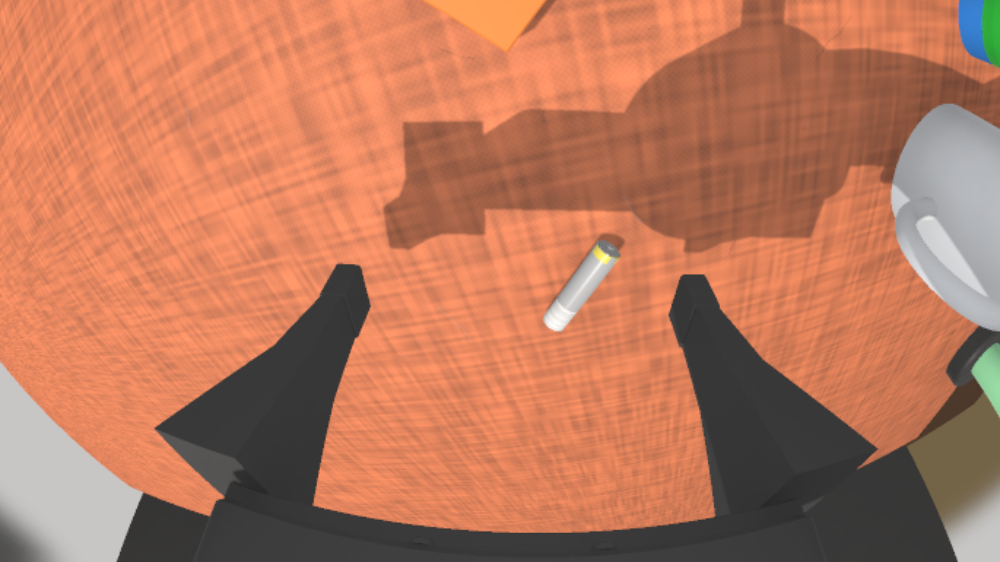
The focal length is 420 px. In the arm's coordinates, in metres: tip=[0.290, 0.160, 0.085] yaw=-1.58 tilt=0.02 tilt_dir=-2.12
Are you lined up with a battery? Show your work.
Battery: at (581, 285)
Spot straight below the gripper: (519, 244)
Error right in the picture: about 0.024 m
Error up in the picture: about -0.013 m
Picture right, in the arm's axes = (cos(yaw), sin(yaw)) = (cos(-1.58), sin(-1.58)) = (-0.009, -1.000)
Picture up, in the arm's axes = (-sin(yaw), cos(yaw)) = (1.000, -0.009)
Move = error right * picture right + error up * picture up = 0.024 * (-0.009, -1.000) + (-0.013) * (1.000, -0.009) = (-0.013, -0.024) m
Goal = tip + move = (0.290, 0.160) + (-0.013, -0.024) = (0.277, 0.136) m
Distance to move = sqrt((-0.013)^2 + (-0.024)^2) = 0.027 m
Lined up (within 0.02 m)? 0.027 >= 0.02, so no
